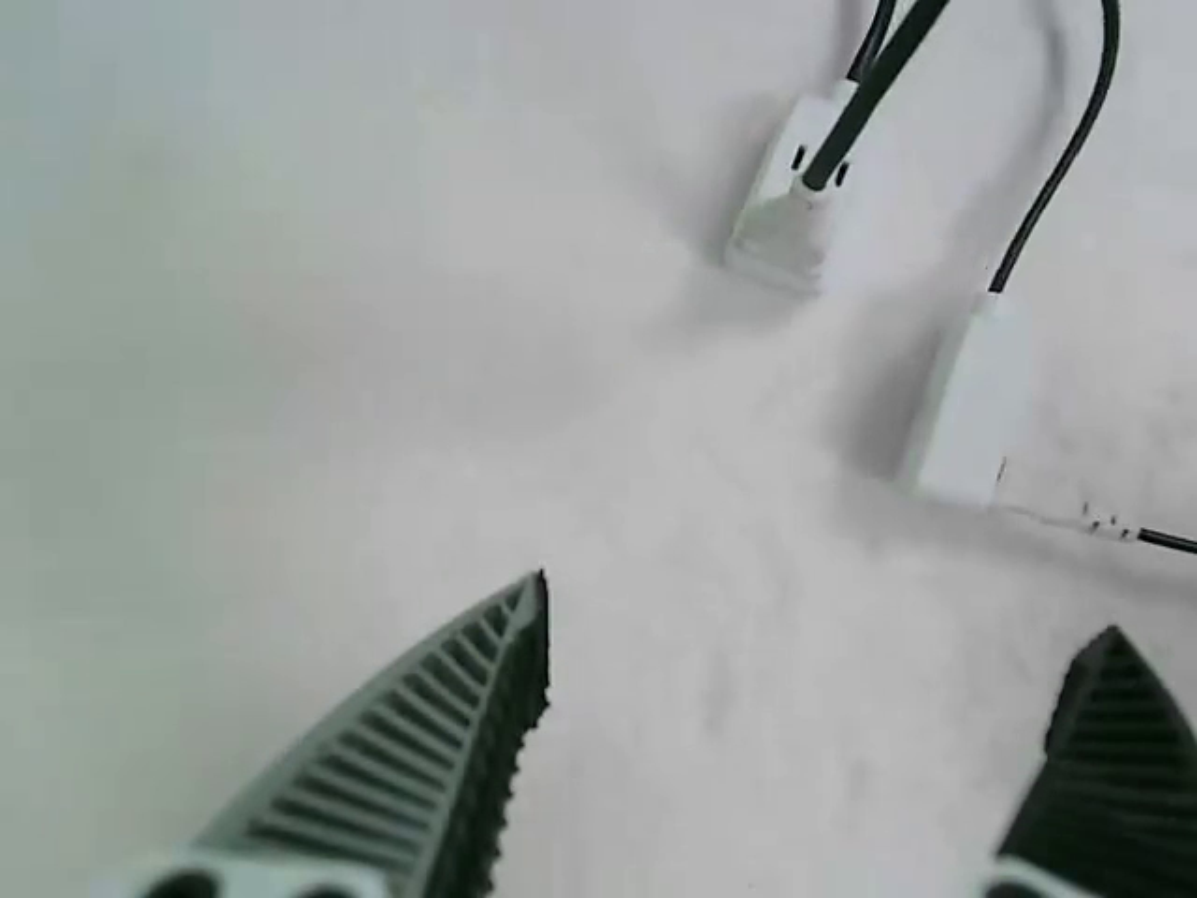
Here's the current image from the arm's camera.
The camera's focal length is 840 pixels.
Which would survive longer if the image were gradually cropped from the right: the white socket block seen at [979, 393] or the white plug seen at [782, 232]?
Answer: the white plug
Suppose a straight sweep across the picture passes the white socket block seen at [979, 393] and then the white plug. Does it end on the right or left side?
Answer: left
